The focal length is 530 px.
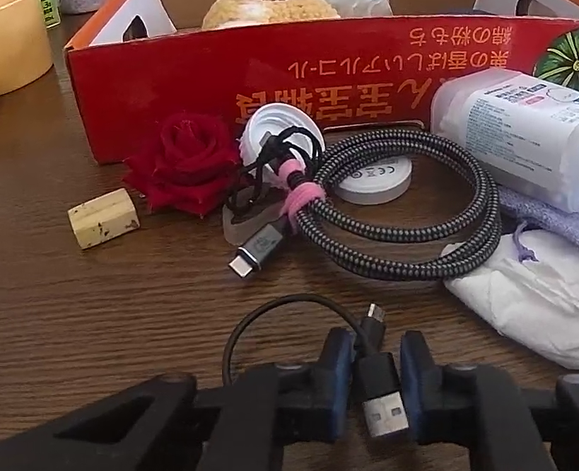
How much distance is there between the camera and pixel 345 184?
9.42 inches

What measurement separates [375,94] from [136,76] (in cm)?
12.6

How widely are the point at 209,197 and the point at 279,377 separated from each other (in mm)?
146

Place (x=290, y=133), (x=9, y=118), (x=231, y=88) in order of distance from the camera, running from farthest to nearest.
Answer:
(x=9, y=118) → (x=231, y=88) → (x=290, y=133)

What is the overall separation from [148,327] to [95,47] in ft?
0.469

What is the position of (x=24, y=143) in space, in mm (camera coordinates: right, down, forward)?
(-185, -60, 327)

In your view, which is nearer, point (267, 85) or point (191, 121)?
point (191, 121)

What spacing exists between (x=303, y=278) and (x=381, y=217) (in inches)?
1.94

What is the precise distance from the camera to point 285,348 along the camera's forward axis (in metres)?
0.183

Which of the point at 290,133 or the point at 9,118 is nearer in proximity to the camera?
the point at 290,133

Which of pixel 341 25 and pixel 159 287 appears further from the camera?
pixel 341 25

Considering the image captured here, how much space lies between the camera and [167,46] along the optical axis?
0.245 m

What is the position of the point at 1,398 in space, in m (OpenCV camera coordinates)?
(-0.112, 0.061, 0.173)

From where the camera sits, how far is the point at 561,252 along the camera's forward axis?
0.187m

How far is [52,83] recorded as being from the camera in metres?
0.408

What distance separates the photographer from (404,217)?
9.09 inches

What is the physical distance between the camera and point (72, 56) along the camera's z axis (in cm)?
24.5

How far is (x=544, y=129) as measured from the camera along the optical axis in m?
0.198

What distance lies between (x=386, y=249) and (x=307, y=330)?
49mm

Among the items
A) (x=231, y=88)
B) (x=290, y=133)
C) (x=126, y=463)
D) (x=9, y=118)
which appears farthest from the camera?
(x=9, y=118)

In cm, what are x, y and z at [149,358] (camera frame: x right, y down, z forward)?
(-5.2, 4.5, 18.5)

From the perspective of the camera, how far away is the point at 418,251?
8.22 inches

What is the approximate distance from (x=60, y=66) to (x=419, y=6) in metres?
0.341
